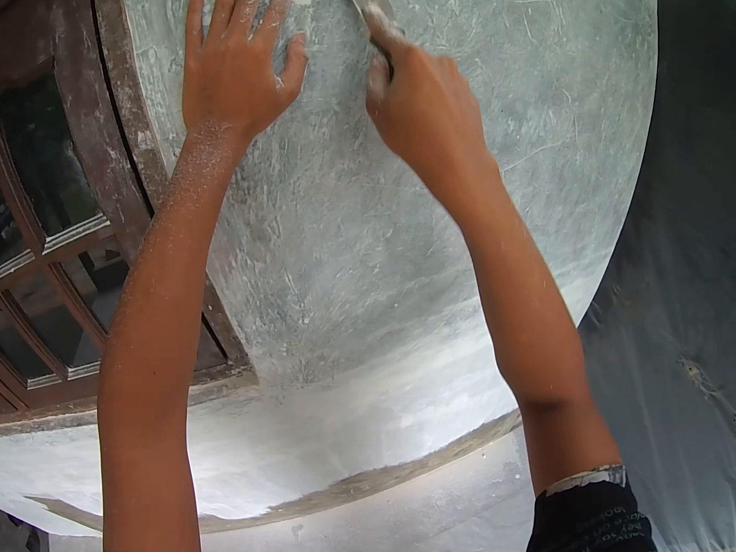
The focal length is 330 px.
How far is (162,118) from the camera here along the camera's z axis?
23.3cm

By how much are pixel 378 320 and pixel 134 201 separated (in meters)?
0.379

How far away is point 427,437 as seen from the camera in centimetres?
98.3

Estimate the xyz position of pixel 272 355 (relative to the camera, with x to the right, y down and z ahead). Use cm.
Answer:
(-14.1, 11.9, 47.1)

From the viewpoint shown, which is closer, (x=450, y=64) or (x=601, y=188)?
(x=450, y=64)

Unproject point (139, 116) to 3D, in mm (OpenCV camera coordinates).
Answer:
(-223, -158, 241)

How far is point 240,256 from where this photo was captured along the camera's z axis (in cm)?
35.3

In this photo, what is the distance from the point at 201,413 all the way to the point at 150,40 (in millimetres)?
551

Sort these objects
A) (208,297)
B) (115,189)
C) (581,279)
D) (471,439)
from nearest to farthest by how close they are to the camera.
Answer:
(115,189) < (208,297) < (581,279) < (471,439)

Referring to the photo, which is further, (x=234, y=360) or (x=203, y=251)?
(x=234, y=360)

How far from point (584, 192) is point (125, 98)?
0.715 meters

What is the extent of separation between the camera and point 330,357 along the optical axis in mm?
521

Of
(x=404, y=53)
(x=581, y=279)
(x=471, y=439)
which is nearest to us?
(x=404, y=53)

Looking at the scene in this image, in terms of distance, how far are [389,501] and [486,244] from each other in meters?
1.496

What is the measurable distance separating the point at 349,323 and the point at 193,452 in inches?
18.86

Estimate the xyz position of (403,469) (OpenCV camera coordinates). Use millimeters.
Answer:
(151, 761, 1146)

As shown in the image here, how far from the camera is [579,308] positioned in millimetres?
826

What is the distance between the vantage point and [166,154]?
0.840 ft

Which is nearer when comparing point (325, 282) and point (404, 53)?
point (404, 53)

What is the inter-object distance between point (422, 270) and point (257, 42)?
36.5 centimetres

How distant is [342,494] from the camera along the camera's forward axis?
3.751 ft

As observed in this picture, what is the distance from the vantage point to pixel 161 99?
22.3cm

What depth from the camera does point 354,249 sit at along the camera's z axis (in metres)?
0.409
